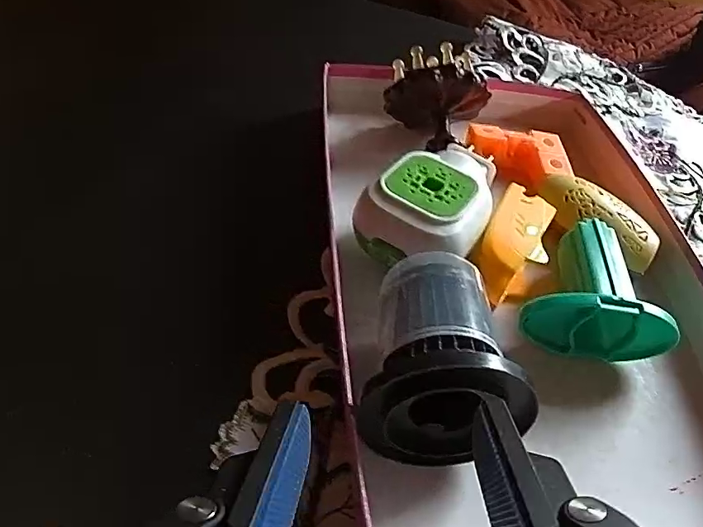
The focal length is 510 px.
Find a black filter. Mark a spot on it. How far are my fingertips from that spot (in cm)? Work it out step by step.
Where the fingertips would meet: at (389, 409), depth ≈ 13.1 cm
Black filter: at (417, 410), depth ≈ 15.6 cm
Ahead = object depth − fingertip depth = 15.6 − 13.1 = 2.5 cm
Right of the fingertips ≈ 0.9 cm
Down from the fingertips ≈ 0.7 cm
Distance = √(ahead² + right² + down²) = √(2.5² + 0.9² + 0.7²) = 2.7 cm
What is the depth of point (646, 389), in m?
0.21
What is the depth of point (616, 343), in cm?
20.6
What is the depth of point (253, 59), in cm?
35.8
